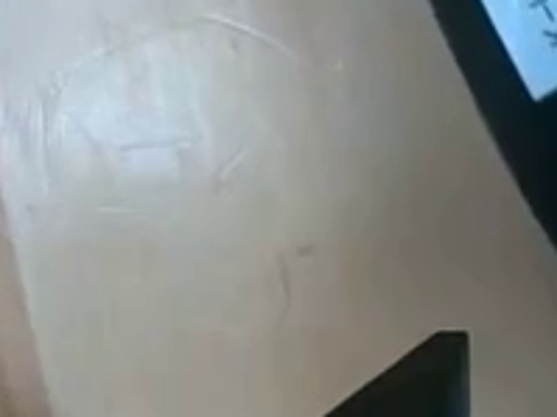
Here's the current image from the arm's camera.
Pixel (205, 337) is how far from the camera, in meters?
About 0.131 m.

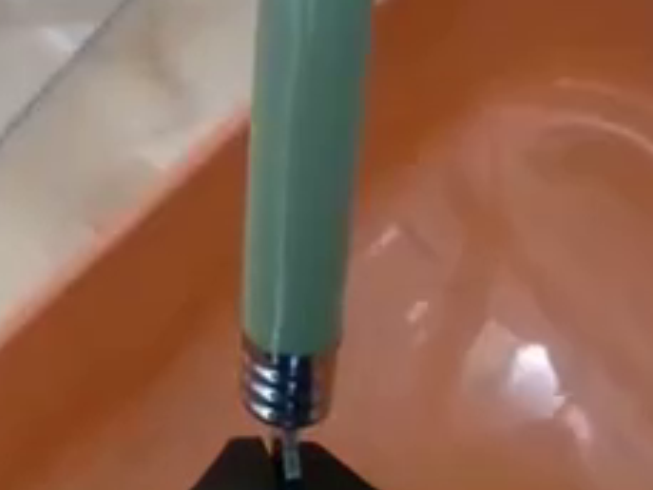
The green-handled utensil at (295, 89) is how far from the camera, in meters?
About 0.085 m.

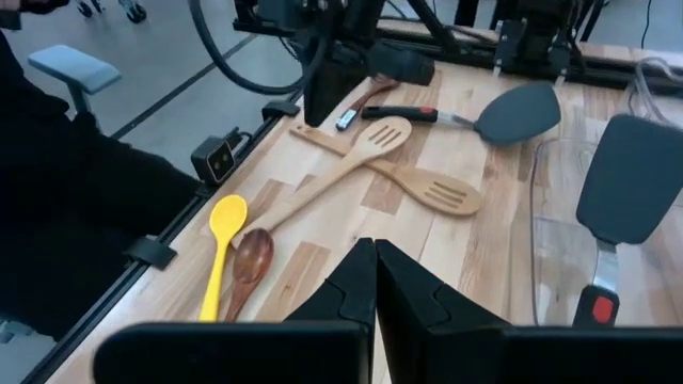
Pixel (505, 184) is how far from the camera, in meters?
About 0.453 m.

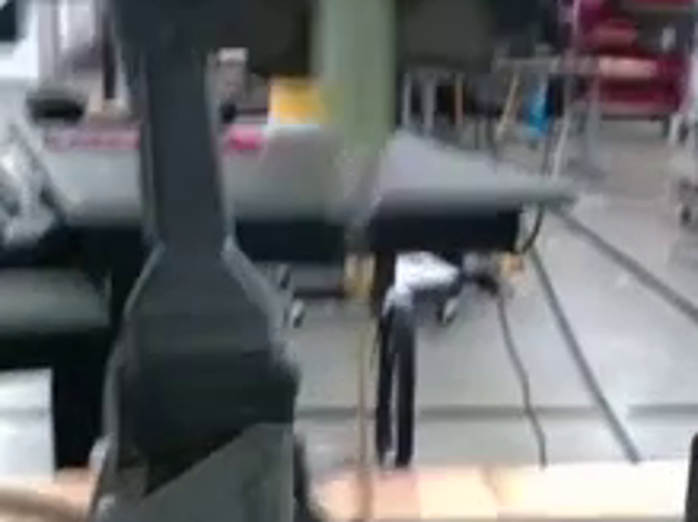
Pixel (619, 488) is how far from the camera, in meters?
About 0.667 m.

